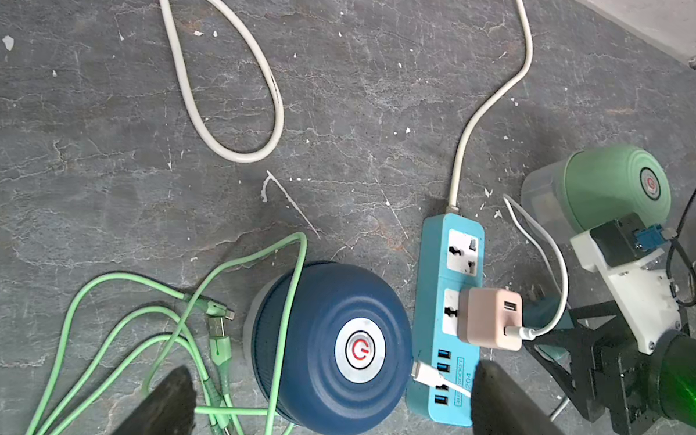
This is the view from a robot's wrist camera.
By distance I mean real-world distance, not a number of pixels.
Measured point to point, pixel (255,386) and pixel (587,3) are 0.70m apart.
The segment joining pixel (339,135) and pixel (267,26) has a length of 0.12m.
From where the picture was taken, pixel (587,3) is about 0.61m away.
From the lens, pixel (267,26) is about 0.34m away.
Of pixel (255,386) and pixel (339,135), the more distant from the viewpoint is pixel (339,135).
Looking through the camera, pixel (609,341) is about 0.32m away.
